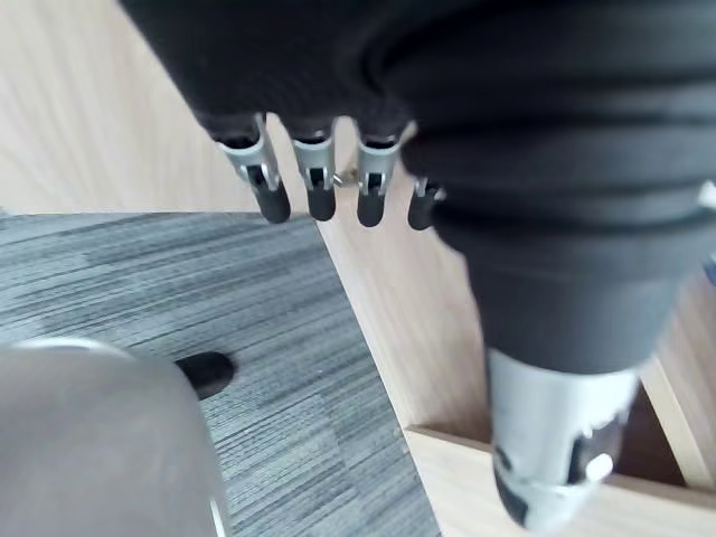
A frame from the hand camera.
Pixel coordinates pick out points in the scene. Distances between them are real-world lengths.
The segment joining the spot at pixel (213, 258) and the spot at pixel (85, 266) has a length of 6.5 inches.
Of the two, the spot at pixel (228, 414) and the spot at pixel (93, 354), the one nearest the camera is the spot at pixel (93, 354).
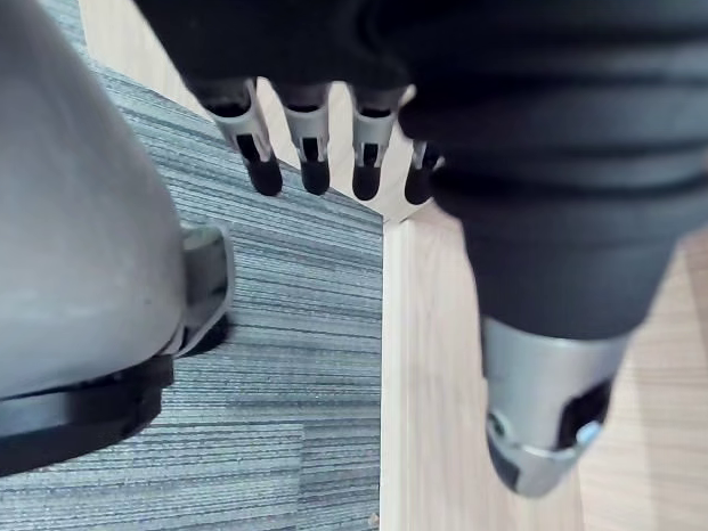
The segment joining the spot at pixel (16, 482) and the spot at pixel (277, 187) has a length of 14.9 inches.
